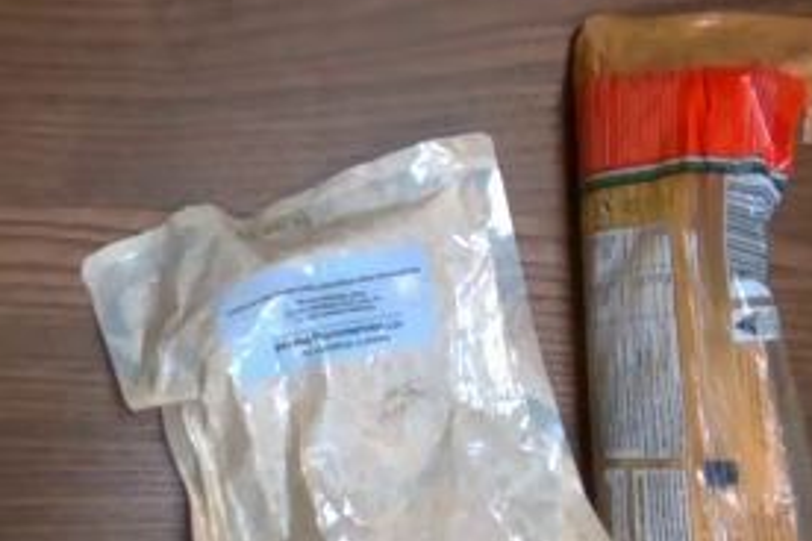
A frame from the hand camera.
> Hey, how wide's the label near [342, 307]? Round it.
3 cm
> Tell me how long the label near [342, 307] is, end to end. Round it.
7 cm
